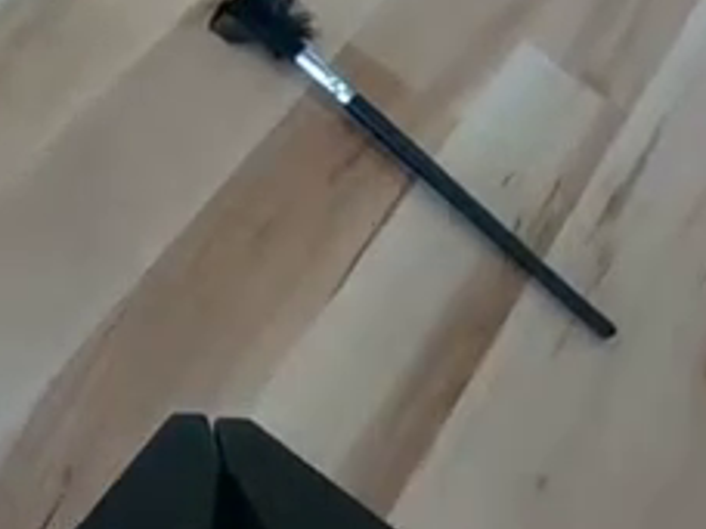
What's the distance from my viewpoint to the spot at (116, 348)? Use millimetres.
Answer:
250 millimetres
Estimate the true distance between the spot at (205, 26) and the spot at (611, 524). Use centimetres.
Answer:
18.4 centimetres
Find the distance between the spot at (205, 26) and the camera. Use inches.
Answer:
12.2 inches
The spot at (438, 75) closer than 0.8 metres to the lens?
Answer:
Yes
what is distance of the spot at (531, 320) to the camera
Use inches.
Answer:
12.1 inches
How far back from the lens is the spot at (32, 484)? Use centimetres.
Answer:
22.5 centimetres
